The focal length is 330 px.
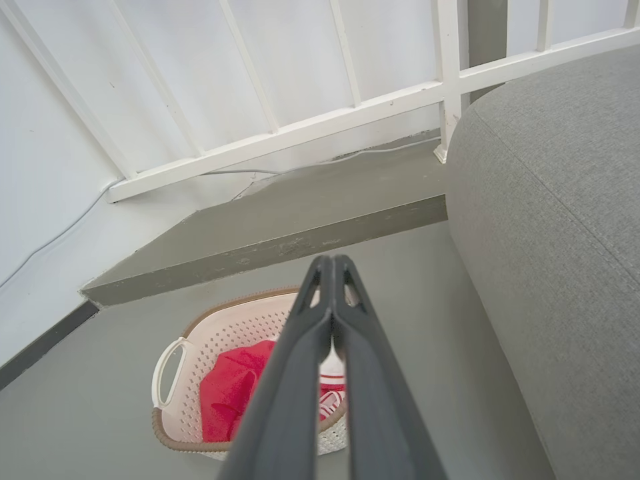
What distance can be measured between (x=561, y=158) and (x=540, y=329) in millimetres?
153

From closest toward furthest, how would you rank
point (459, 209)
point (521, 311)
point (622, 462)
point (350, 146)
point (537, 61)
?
point (622, 462), point (521, 311), point (459, 209), point (537, 61), point (350, 146)

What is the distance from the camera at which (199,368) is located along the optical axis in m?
0.534

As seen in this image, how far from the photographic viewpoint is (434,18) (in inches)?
24.99

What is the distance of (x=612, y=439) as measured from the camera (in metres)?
0.201

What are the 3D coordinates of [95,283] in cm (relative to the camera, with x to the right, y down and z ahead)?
(-59.7, 11.4, 85.7)

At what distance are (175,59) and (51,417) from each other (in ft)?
2.910

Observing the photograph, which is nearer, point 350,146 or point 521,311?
point 521,311

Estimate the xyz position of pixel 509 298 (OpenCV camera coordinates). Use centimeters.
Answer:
(19.4, 6.0, 33.1)

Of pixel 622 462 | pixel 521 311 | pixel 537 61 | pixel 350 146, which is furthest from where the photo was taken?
pixel 350 146

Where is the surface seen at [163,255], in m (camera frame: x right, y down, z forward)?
(-0.413, 0.040, 0.863)

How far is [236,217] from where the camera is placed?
2.944 feet

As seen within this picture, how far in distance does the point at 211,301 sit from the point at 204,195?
383 millimetres

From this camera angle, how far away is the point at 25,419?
682mm

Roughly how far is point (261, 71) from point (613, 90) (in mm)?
808

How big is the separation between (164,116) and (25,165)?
0.333m

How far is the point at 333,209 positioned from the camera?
0.787 metres

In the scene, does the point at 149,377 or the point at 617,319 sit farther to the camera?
the point at 149,377

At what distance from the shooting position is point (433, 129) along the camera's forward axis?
984 mm

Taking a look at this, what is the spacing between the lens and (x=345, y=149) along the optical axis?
1.026 m

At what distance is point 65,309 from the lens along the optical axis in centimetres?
84.1

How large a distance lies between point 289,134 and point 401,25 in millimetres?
441
